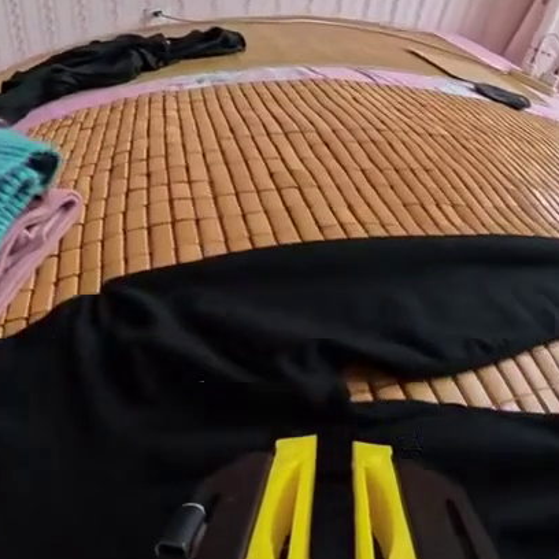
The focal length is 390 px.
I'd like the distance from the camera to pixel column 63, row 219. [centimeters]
About 47.7 centimetres.
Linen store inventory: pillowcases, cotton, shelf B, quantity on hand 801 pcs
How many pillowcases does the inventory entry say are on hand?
The entry lists 801 pcs of pillowcases on hand.
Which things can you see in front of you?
I can see black clothing, a tan mat made of small tiles, a teal knitted item, a pink folded cloth, a dark-handled object and my yellow gripper fingers.
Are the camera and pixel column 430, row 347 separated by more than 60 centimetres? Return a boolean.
False
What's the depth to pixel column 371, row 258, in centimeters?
About 42.8 centimetres.
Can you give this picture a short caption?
Clothes laid out on a bed
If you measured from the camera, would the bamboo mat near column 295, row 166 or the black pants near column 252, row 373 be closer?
The black pants.
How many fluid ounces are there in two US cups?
There are 16 US fluid ounces in two US cups.
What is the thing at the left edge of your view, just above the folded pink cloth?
It is a teal knitted item, folded up.
